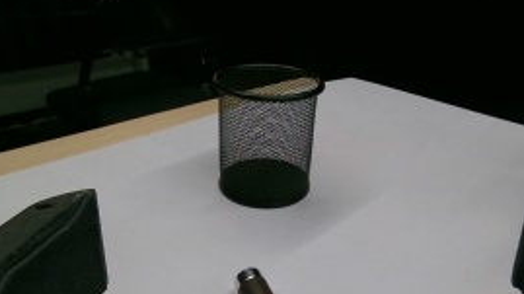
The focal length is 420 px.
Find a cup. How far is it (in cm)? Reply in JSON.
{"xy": [271, 170], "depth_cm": 34.3}
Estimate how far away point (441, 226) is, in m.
0.352
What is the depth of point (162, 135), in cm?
47.6
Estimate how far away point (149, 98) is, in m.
1.229
